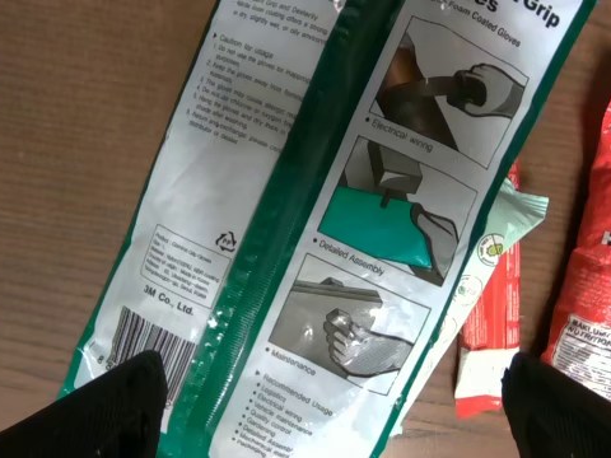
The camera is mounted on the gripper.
How much distance separates the camera from pixel 553,291 in centimeters? Reply in plain English.
Answer:
Roughly 18.8 centimeters from the viewpoint.
Pixel 299,26 from pixel 307,302, distance in centimeters? Reply in plain English.
Answer:
Straight line: 10.0 centimeters.
Let me check the distance from pixel 457,106 to pixel 373,111. In centimeters, please. Reply in plain English.
Answer:
It comes to 3.0 centimeters.
How far from the camera would you say pixel 570,93 is in centimeters? Reply in plain English.
Answer:
Approximately 17.8 centimeters.
Report the depth value at pixel 246,363. In centimeters, please. Reply in plain English.
Answer:
Around 15.8 centimeters.
distance from camera to pixel 299,26 in centimeters? Reply in plain English.
Answer:
The depth is 14.9 centimeters.
How much distance separates the camera from pixel 457,106 in centimeters? Reply in plain English.
Answer:
That's 14.4 centimeters.
